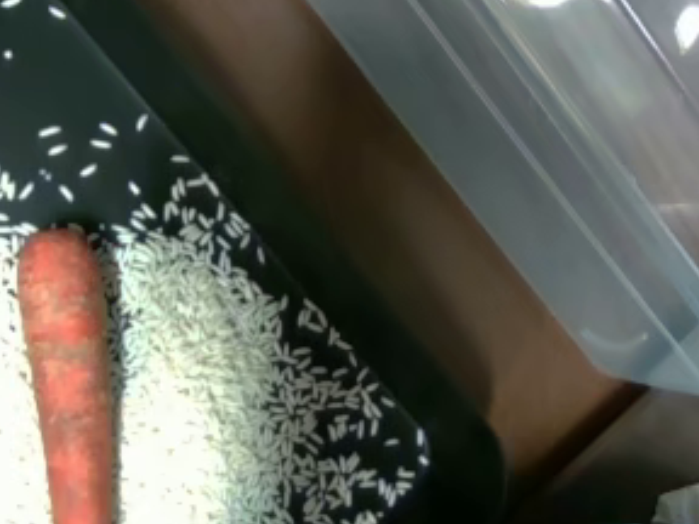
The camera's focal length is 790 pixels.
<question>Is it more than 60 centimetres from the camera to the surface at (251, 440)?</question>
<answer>no</answer>
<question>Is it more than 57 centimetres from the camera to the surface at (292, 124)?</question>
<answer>no</answer>
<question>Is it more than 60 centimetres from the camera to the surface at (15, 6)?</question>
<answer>no</answer>
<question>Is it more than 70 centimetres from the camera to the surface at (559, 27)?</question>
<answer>no</answer>
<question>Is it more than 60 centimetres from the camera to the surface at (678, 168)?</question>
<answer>no</answer>
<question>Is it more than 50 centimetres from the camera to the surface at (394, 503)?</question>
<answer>no</answer>
